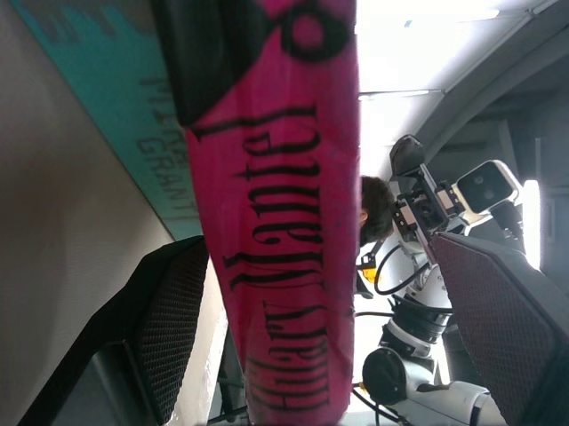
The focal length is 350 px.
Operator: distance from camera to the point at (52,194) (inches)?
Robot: 3.2
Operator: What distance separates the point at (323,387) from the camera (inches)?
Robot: 3.1
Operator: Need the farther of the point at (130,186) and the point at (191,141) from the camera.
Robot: point at (130,186)
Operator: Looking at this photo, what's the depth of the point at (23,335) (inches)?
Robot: 2.8
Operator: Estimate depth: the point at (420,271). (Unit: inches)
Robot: 13.9
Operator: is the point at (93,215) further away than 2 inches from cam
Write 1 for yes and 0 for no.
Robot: 1
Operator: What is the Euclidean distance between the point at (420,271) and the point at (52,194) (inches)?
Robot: 13.3
